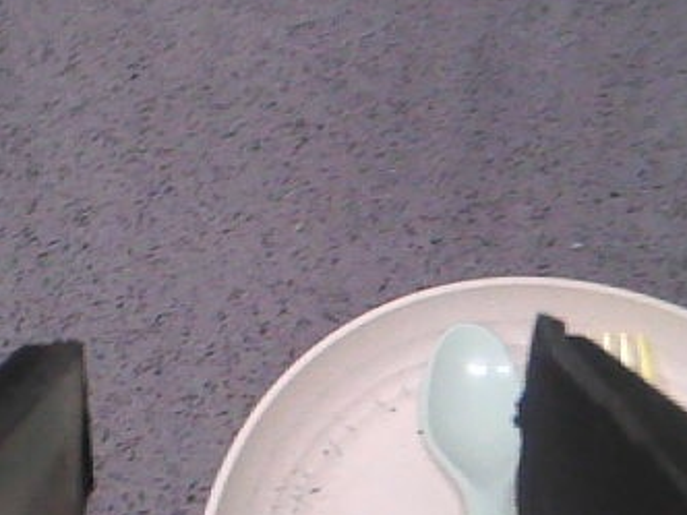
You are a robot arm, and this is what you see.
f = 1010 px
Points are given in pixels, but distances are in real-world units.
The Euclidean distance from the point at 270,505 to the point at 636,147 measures 21 centimetres.
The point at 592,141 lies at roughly 41 centimetres from the camera.
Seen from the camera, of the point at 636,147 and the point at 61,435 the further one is the point at 636,147.
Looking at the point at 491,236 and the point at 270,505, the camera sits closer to the point at 270,505.
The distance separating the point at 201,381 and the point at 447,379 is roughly 8 centimetres.
